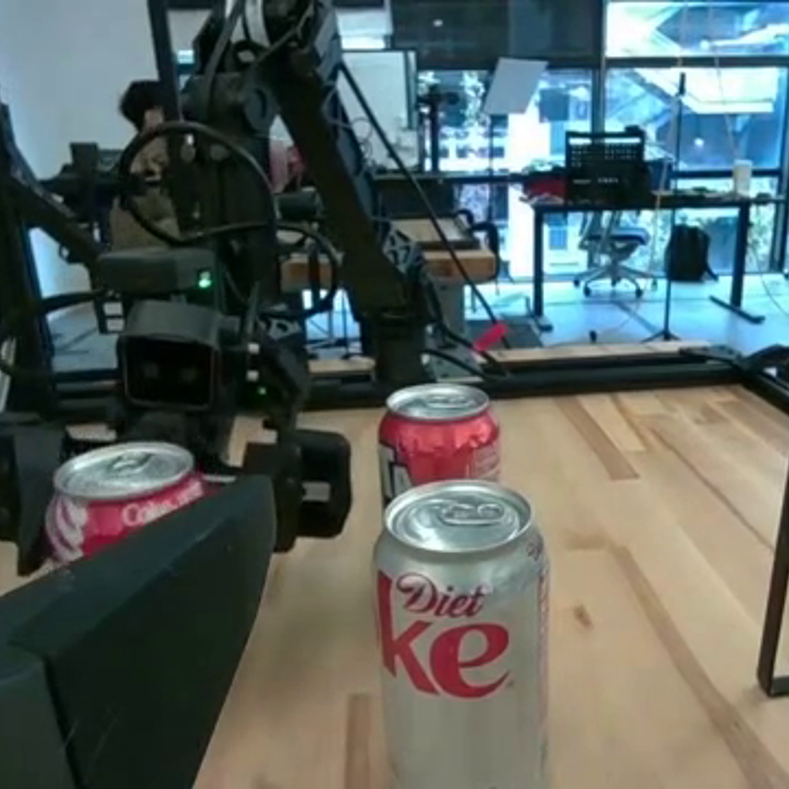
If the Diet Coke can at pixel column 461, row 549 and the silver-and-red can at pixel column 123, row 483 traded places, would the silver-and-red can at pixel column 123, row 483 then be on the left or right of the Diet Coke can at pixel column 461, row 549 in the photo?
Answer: right
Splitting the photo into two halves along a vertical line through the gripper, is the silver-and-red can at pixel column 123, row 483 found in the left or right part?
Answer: left
